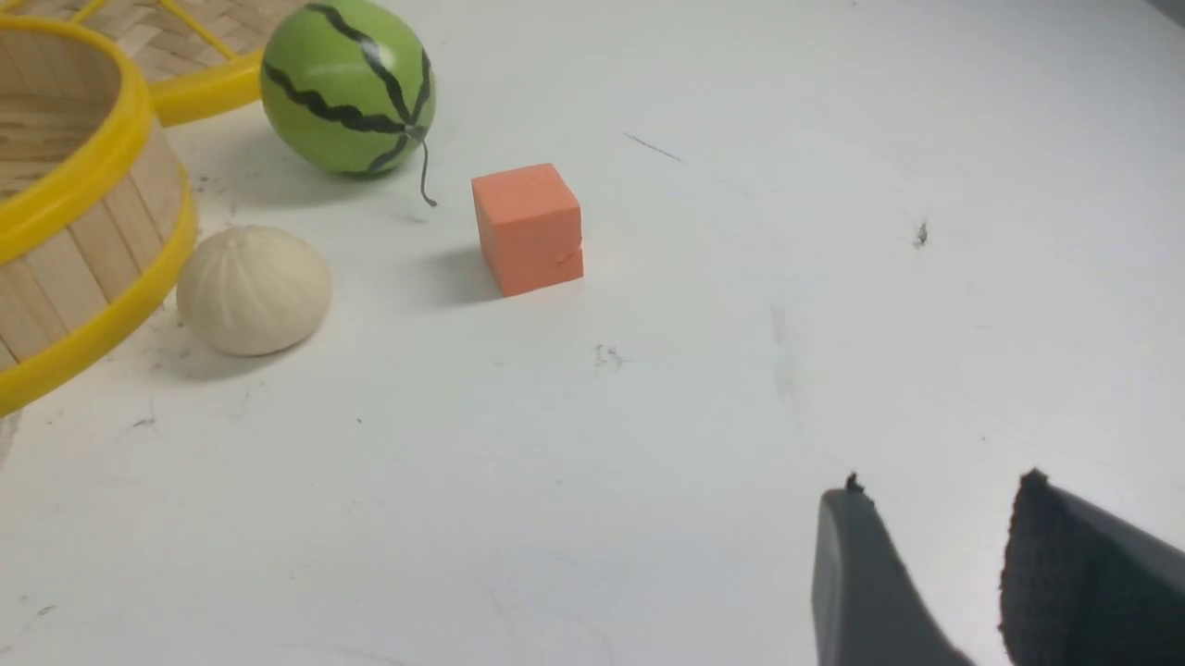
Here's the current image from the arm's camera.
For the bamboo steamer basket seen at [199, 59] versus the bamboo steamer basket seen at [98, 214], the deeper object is the bamboo steamer basket seen at [199, 59].
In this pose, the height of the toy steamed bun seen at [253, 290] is 4.2 cm.
